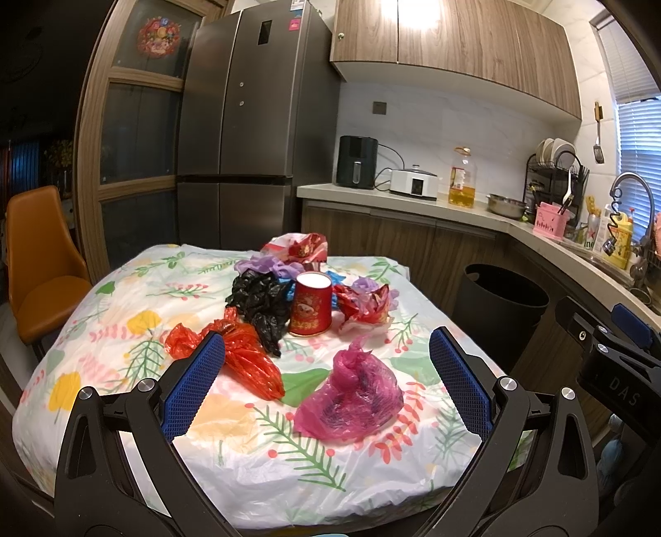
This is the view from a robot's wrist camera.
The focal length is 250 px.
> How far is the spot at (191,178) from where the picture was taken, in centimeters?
115.9 cm.
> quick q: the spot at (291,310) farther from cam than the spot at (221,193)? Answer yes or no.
No.
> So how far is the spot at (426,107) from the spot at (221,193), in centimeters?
133.4 cm.
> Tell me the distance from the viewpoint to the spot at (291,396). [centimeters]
26.0 cm.
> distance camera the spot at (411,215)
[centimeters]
103.4 cm.
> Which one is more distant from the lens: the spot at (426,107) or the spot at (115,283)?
The spot at (426,107).
